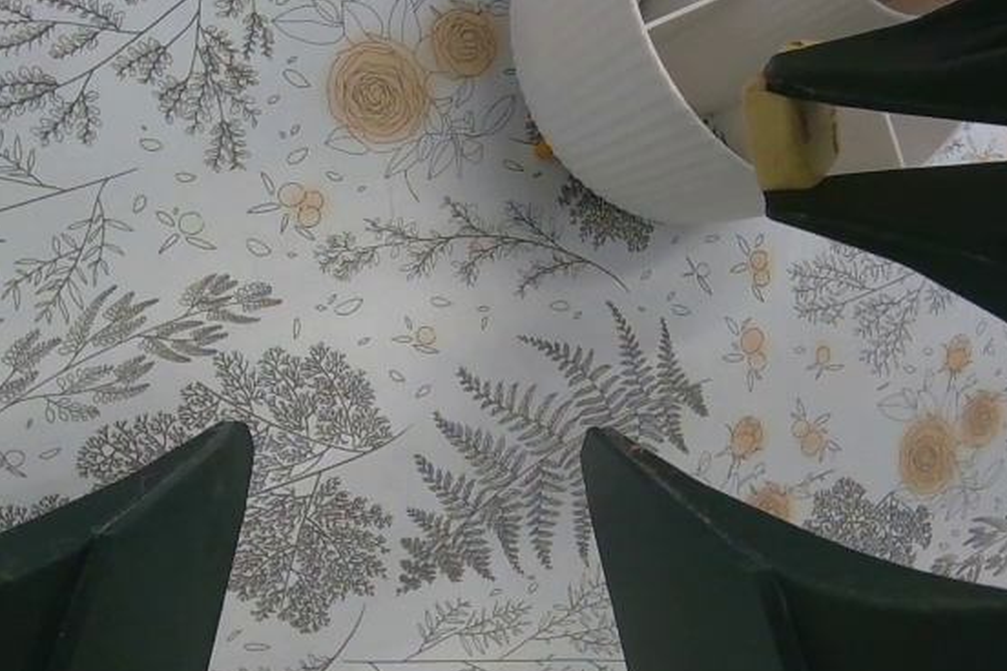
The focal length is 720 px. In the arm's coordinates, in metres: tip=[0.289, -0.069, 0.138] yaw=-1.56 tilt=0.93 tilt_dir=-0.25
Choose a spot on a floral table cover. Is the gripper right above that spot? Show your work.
Floral table cover: at (128, 183)
Where the gripper would land: (312, 406)
Gap right in the image ~ -0.063 m
Gap up in the image ~ 0.077 m
Image right, in the arm's axes = (cos(yaw), sin(yaw)) = (cos(-1.56), sin(-1.56)) = (0.011, -1.000)
Image up, in the arm's axes = (-sin(yaw), cos(yaw)) = (1.000, 0.011)
Move = gap right * image right + gap up * image up = -0.063 * (0.011, -1.000) + 0.077 * (1.000, 0.011) = (0.076, 0.064) m
Target = tip + move = (0.289, -0.069) + (0.076, 0.064) = (0.365, -0.005) m
Length of the move = sqrt(0.076**2 + 0.064**2) = 0.099 m
Lined up (within 0.02 m)? 0.099 >= 0.02, so no
